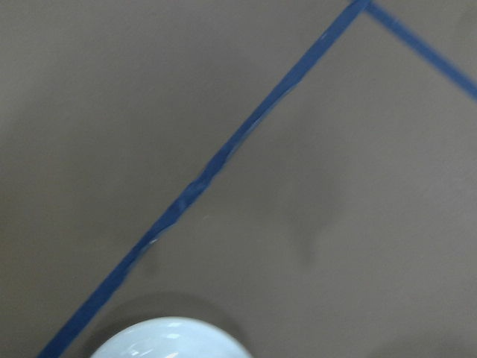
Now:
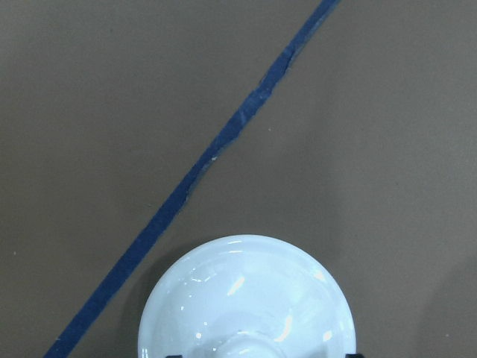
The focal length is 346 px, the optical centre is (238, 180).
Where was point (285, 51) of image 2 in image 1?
[224, 147]
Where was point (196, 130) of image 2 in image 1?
[138, 214]
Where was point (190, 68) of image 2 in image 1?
[138, 158]
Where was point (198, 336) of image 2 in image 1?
out of view
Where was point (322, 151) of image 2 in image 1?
[251, 240]
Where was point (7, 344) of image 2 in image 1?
out of view
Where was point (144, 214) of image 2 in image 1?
[85, 289]
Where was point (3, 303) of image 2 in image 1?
out of view
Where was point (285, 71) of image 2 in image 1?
[222, 166]
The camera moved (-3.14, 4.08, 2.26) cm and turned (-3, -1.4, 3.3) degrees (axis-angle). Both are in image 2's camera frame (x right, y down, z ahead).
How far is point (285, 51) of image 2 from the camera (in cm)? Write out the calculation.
Same point in image 1: (224, 147)
Lens distortion: small
Corrected for the turn = (224, 147) rotated by (3, 1.4, -3.3) degrees = (230, 129)
Shift in y = 129 - 51 = 78 px
Pixels from centre = 129 - 180 = -51 px
Depth = (focal length × move down - pixels from centre × move ahead) / shift = (346 × 4.08 - (-51) × 2.26) / 78 = (1411.68 - (-115.26)) / 78 = 1526.94 / 78 = 19.6 cm
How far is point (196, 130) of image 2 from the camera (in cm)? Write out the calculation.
Same point in image 1: (138, 214)
Lens distortion: small
Corrected for the turn = (138, 214) rotated by (3, 1.4, -3.3) degrees = (149, 201)
Shift in y = 201 - 130 = 71 px
Pixels from centre = 201 - 180 = 21 px
Depth = (focal length × move down - pixels from centre × move ahead) / shift = (346 × 4.08 - 21 × 2.26) / 71 = (1411.68 - 47.46) / 71 = 1364.22 / 71 = 19.2 cm
